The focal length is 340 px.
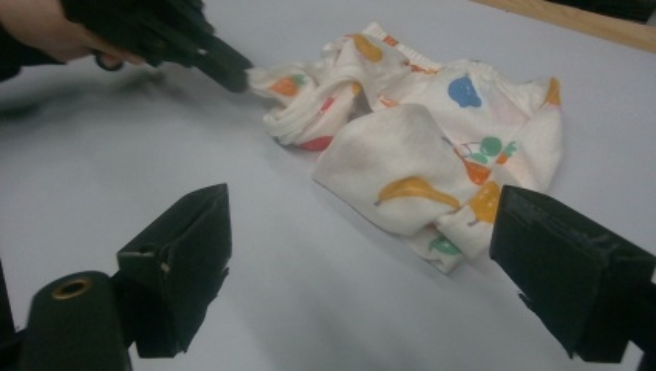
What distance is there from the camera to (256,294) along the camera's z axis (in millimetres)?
186

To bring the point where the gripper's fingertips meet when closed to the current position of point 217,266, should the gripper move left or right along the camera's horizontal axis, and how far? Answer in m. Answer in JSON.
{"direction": "left", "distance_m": 0.036}

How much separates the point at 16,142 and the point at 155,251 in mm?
337

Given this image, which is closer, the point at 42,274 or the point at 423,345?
the point at 423,345

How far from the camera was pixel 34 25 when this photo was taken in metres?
0.244

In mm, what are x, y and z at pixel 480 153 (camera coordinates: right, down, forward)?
(108, -22, 237)

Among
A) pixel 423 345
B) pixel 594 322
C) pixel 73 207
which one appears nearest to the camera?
pixel 594 322

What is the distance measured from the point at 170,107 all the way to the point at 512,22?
35.7 centimetres

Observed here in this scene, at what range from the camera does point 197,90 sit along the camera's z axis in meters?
0.316

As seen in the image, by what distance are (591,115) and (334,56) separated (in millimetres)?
202

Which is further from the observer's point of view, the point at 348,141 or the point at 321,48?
the point at 321,48

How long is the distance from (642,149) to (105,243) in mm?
365

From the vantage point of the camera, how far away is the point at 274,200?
0.226 m

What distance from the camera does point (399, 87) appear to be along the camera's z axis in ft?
0.848

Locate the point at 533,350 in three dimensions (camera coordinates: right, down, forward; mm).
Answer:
(96, 78, 156)

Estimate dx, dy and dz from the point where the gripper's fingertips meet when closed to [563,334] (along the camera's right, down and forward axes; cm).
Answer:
(4.1, 2.5, -4.1)

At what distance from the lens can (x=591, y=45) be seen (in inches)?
12.41

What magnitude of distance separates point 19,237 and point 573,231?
305mm

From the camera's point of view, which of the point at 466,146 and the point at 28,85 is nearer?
the point at 466,146

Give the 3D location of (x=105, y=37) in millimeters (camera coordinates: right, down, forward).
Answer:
(-153, -102, 231)

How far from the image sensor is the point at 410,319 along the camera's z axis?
170 mm

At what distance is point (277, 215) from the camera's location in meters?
0.218

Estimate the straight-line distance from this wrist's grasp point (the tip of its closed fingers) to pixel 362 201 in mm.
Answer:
97

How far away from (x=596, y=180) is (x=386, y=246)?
0.480 feet

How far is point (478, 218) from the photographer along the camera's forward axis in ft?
0.579

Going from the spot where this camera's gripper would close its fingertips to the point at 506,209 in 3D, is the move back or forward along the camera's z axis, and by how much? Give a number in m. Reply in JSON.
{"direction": "back", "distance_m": 0.026}

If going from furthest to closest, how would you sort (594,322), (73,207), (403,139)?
(73,207), (403,139), (594,322)
